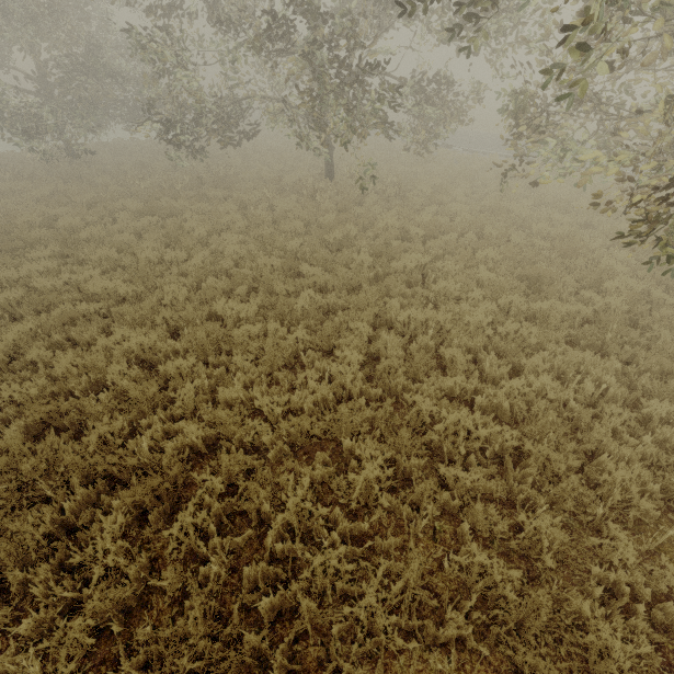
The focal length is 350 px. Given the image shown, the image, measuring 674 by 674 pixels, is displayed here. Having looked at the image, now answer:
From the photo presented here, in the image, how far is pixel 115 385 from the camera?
18.6ft

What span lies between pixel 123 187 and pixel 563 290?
56.5ft

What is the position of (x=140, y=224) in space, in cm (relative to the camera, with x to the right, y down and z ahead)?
(-644, -372, 1154)

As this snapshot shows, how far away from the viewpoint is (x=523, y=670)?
3.11 metres

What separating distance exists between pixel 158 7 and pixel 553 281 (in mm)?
13592

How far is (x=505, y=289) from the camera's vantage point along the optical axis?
7.22 metres

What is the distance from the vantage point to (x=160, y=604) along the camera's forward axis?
11.8ft

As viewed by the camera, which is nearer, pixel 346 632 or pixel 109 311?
pixel 346 632

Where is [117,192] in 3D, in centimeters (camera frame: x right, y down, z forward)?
(-914, -605, 1465)

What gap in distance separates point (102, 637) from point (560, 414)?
619cm

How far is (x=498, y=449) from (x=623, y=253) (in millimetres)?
7336

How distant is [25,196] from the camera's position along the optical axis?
47.5 ft

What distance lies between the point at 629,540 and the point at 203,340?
655 cm

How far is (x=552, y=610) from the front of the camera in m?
3.16

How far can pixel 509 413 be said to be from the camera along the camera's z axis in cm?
515

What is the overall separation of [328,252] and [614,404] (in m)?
7.33

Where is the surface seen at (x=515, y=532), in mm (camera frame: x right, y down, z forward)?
(2059, 2242, 4050)

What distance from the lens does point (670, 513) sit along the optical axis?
412 centimetres

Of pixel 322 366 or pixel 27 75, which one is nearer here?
pixel 322 366

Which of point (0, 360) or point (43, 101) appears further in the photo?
point (43, 101)

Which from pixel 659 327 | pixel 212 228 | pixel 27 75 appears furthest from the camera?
pixel 27 75

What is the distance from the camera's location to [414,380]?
604cm

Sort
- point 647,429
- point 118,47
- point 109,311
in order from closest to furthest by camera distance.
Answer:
point 647,429
point 109,311
point 118,47
